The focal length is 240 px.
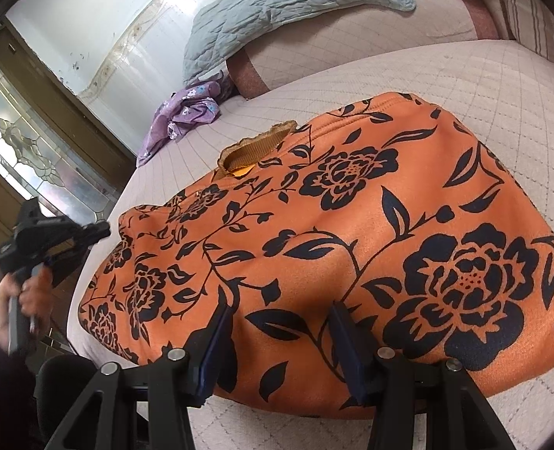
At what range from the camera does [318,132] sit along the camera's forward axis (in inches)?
8.68

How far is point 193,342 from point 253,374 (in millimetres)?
42

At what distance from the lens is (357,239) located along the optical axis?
12.6 centimetres

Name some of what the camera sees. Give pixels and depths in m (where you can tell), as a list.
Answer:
- crumpled purple garment (184,114): 0.592 m
- bed (487,99)
- mustard collar (259,145): 0.292 m

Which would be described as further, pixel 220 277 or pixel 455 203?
pixel 220 277

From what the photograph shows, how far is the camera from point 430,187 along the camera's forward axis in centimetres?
12.1

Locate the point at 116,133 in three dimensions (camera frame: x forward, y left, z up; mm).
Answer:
(1056, 907, 539)

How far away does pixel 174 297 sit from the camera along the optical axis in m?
0.159

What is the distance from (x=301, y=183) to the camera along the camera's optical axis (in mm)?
192

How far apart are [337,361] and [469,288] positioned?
0.241 ft

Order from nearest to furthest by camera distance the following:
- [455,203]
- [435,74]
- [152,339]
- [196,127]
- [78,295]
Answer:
[455,203], [152,339], [435,74], [78,295], [196,127]

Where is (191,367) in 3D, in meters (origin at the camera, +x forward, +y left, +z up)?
(0.067, 0.030, -0.048)

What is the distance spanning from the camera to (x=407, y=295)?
0.326 feet

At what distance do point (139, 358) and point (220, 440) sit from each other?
3.78 inches

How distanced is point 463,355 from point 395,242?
7.0cm

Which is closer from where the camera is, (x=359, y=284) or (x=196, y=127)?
(x=359, y=284)

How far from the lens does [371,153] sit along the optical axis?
16.9cm

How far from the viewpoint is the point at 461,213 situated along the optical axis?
102 millimetres
